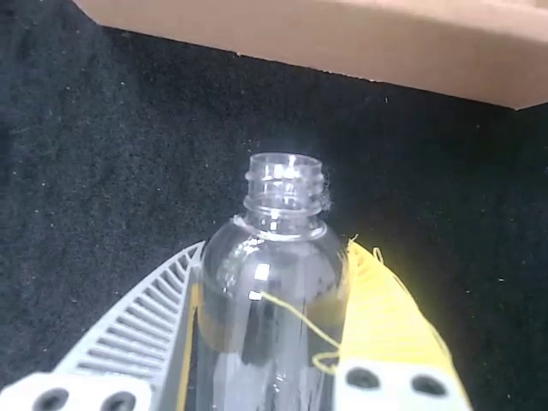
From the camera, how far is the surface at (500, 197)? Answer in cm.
15.4
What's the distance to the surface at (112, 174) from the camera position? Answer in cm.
15.5
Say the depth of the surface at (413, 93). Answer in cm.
15.6
